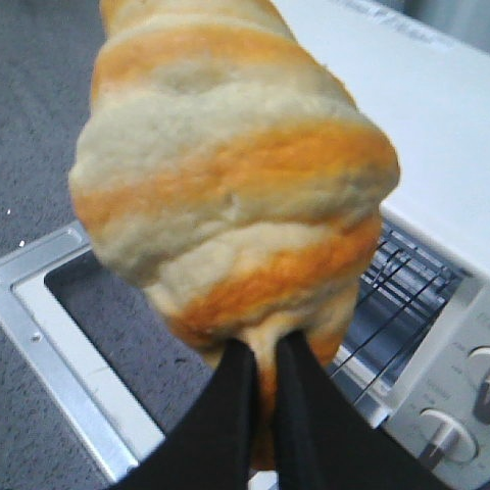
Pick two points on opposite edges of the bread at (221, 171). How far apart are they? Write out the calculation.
True span ≈ 9.1 cm
Opposite edges: (105, 42), (351, 315)
Span in pixels = √((351 − 105)² + (315 − 42)²) = 367 px
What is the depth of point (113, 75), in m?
0.118
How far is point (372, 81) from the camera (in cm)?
32.7
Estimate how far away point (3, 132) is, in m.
0.560
